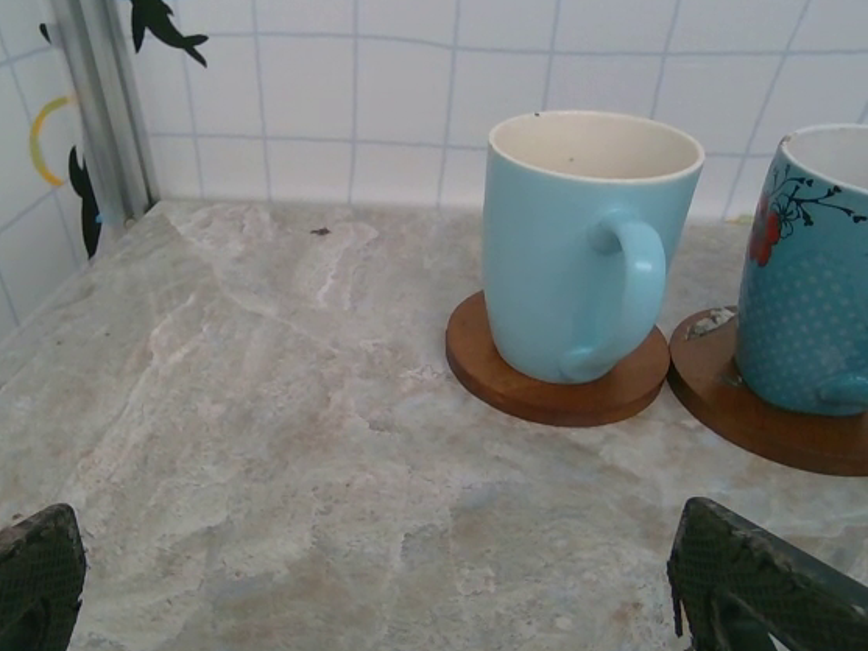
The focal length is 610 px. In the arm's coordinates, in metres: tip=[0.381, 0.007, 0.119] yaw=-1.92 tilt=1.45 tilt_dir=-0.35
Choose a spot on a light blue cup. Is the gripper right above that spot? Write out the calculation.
Light blue cup: pixel (589, 189)
Spot straight below the gripper: below the picture
Gap right in the picture ≈ 0.075 m
Gap up in the picture ≈ 0.141 m
Picture right, in the arm's axes = (cos(yaw), sin(yaw)) = (cos(-1.92), sin(-1.92)) = (-0.342, -0.940)
Picture up, in the arm's axes = (-sin(yaw), cos(yaw)) = (0.940, -0.342)
Move = gap right * picture right + gap up * picture up = 0.075 * (-0.342, -0.940) + 0.141 * (0.940, -0.342) = (0.107, -0.119) m
New position = tip + move = (0.381, 0.007) + (0.107, -0.119) = (0.488, -0.112) m
Distance to move = sqrt(0.107^2 + (-0.119)^2) = 0.160 m
Lined up (within 0.02 m)? 0.160 >= 0.02, so no
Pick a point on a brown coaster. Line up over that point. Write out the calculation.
Brown coaster: pixel (828, 446)
Spot straight below the gripper: below the picture
Gap right in the picture ≈ 0.185 m
Gap up in the picture ≈ 0.117 m
Picture right, in the arm's axes = (cos(yaw), sin(yaw)) = (cos(-1.92), sin(-1.92)) = (-0.342, -0.940)
Picture up, in the arm's axes = (-sin(yaw), cos(yaw)) = (0.940, -0.342)
Move = gap right * picture right + gap up * picture up = 0.185 * (-0.342, -0.940) + 0.117 * (0.940, -0.342) = (0.047, -0.214) m
New position = tip + move = (0.381, 0.007) + (0.047, -0.214) = (0.428, -0.207) m
Distance to move = sqrt(0.047^2 + (-0.214)^2) = 0.219 m
Already lined up (within 0.02 m)? 0.219 >= 0.02, so no
